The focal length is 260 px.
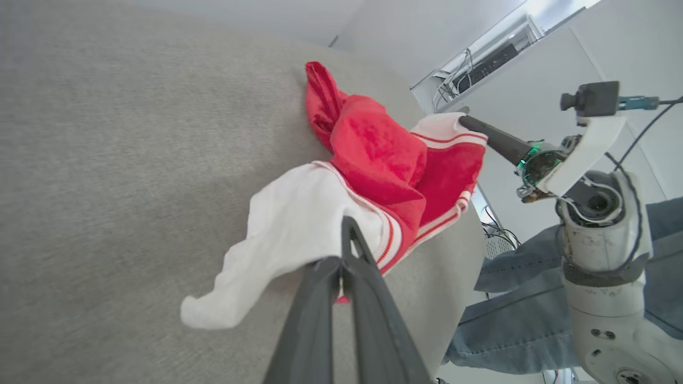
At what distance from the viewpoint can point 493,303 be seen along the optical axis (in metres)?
0.739

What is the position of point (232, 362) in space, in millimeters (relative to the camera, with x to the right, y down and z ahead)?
(-69, 117, 163)

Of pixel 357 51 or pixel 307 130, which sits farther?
pixel 357 51

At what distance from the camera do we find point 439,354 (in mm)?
309

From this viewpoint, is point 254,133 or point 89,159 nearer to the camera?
point 89,159

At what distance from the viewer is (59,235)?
136 millimetres

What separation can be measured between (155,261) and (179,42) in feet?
0.682

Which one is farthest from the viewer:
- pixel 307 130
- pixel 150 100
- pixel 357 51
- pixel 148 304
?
pixel 357 51

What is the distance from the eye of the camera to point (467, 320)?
0.761 m

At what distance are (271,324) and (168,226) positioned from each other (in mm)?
98

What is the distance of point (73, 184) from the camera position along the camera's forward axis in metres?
0.149

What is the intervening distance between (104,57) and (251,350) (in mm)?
246

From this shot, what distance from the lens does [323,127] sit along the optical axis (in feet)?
1.012

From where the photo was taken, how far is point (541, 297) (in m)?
0.667

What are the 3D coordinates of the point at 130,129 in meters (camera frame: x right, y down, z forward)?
(-0.149, -0.036, 0.183)

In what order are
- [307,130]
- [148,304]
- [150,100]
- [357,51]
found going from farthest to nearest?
[357,51]
[307,130]
[150,100]
[148,304]

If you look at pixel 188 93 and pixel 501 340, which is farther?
pixel 501 340

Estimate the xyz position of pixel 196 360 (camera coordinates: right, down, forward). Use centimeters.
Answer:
(-8.6, 10.8, 15.2)

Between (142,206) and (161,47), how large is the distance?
0.157m

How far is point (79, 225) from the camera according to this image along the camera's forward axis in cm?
14.4

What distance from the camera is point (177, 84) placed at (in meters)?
0.226

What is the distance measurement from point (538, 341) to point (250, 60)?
88.1 cm

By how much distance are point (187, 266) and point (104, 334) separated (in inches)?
2.05
